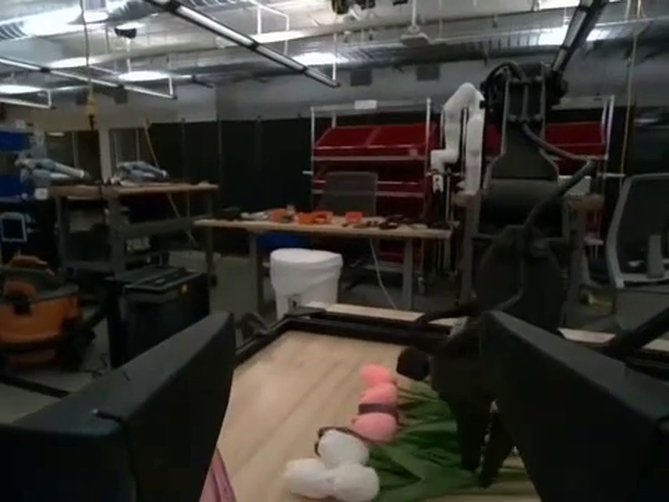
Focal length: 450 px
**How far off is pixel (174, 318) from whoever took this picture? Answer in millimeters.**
around 2433 mm

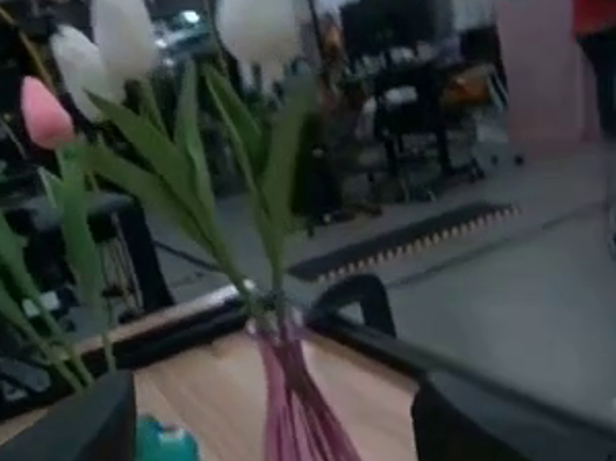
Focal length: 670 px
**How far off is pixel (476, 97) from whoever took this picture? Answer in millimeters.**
around 5211 mm

